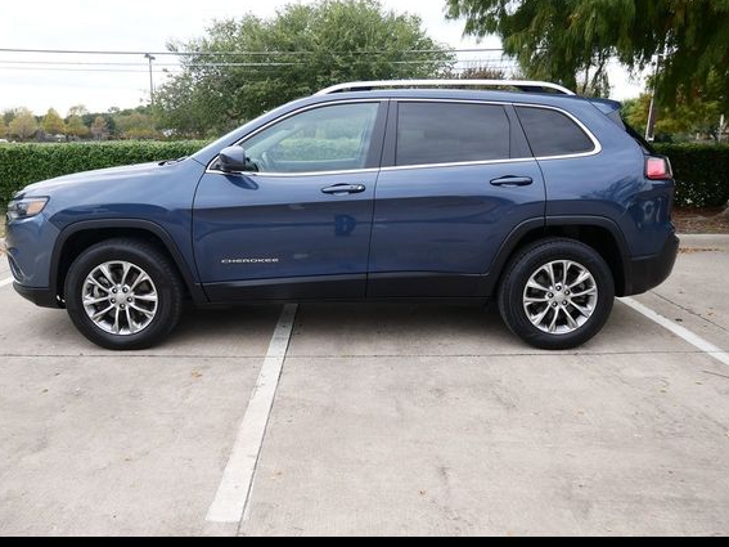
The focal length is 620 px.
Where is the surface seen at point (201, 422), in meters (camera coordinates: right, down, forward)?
(-0.91, 0.83, 3.47)

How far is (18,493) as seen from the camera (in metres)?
2.81

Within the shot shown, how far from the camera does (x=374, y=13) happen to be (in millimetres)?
36308

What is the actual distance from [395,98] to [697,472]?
3.01 meters

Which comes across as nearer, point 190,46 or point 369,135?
point 369,135

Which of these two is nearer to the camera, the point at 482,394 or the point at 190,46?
the point at 482,394

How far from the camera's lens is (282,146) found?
4496mm

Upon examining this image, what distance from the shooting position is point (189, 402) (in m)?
3.72

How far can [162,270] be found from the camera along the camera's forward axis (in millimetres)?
4380

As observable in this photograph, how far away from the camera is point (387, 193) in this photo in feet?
14.1

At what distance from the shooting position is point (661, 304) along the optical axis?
18.9 feet

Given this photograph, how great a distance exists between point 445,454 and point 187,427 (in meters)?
1.41

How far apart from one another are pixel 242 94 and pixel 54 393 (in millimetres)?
39204

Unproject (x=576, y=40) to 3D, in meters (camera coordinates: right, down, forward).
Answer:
(3.09, -3.40, 9.03)

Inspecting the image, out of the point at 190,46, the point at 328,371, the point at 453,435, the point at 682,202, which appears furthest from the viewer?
the point at 190,46

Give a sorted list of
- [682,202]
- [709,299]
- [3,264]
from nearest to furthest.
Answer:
[709,299] → [3,264] → [682,202]

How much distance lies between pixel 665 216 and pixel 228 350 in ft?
10.9

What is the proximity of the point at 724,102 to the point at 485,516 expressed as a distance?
1196 cm

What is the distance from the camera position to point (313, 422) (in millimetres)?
3478

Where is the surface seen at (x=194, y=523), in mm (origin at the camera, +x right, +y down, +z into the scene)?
(-712, 1046, 2611)

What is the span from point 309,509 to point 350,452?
19.9 inches

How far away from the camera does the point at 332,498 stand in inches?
109

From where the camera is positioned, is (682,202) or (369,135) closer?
(369,135)
